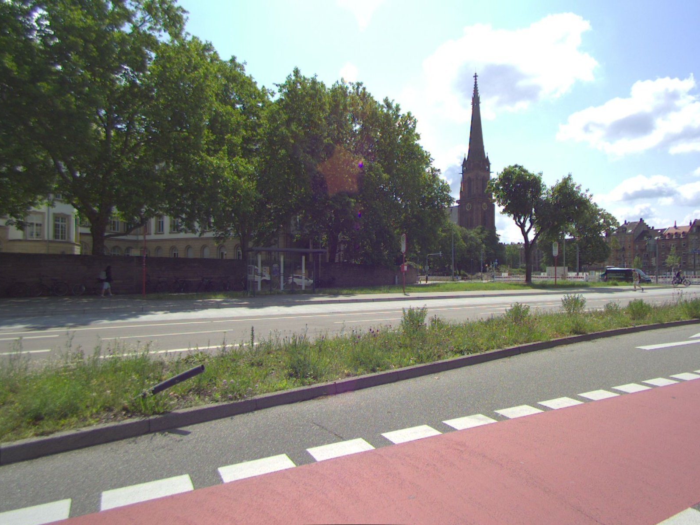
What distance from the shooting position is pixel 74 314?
15863mm

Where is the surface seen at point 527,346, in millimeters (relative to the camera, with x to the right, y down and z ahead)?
(3205, 1448, 7689)

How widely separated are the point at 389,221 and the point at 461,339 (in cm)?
4479

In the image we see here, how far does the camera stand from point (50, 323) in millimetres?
13418

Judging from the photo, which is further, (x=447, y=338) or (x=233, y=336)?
(x=233, y=336)

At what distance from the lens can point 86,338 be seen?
9673 millimetres

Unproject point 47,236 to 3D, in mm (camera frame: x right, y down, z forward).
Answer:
(-32497, -2651, 46968)

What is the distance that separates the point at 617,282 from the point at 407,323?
1435 inches

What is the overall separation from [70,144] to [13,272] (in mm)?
8704

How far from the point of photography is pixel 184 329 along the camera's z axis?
11285mm

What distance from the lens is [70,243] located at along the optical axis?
49170mm

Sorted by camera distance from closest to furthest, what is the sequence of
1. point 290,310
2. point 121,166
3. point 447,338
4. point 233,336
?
1. point 447,338
2. point 233,336
3. point 290,310
4. point 121,166

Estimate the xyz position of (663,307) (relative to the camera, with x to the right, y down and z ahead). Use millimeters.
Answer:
(10092, 1400, 13640)

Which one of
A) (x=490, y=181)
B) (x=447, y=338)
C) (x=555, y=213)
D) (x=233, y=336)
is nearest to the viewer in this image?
(x=447, y=338)

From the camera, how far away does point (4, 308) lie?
52.5 ft

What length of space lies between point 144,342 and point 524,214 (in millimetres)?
39696

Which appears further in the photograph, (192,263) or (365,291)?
(192,263)

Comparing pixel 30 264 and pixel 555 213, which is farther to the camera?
pixel 555 213

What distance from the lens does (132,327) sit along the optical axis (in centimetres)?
1191

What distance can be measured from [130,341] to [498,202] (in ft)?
123

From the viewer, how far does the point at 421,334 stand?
22.9 feet

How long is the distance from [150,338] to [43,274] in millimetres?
17873

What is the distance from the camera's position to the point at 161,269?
2778 centimetres
